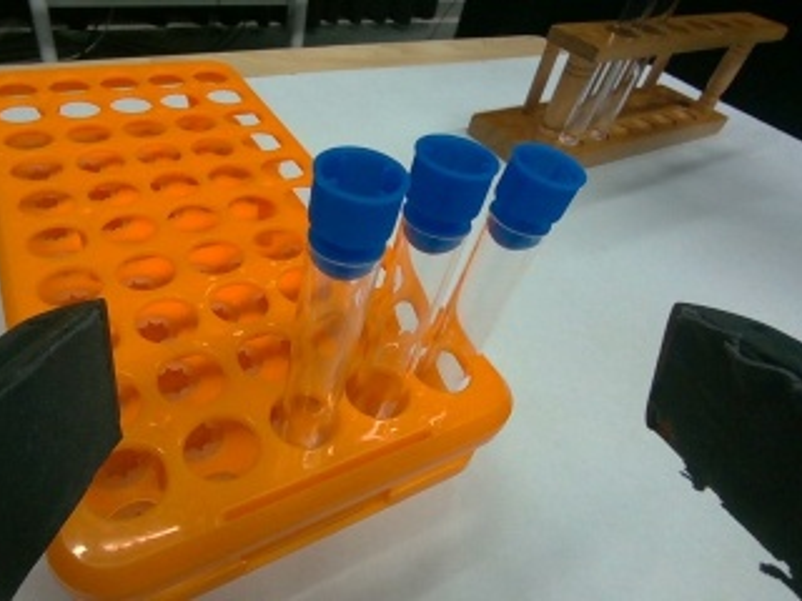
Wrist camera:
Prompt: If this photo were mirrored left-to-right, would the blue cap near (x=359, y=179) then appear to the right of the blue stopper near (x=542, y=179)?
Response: yes

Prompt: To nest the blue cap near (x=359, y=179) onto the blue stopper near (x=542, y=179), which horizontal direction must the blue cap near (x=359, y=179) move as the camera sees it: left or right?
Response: right

